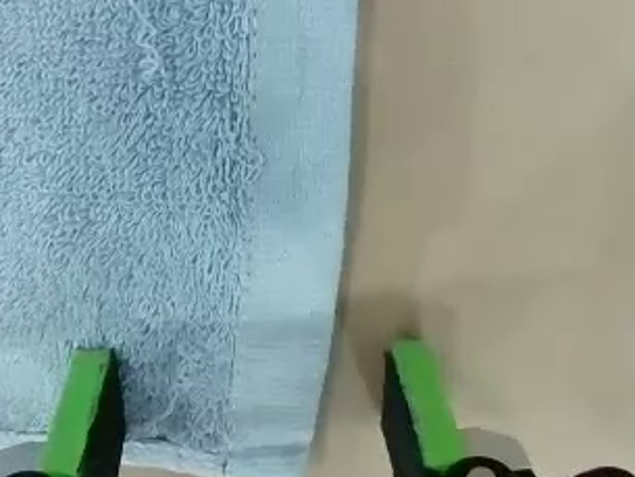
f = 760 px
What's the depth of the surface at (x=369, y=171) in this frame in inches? 5.4
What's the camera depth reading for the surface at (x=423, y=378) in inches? 5.2
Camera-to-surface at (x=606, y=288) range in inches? 6.1
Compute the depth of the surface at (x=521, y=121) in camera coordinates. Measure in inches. 5.4
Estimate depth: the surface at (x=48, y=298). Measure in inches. 5.7
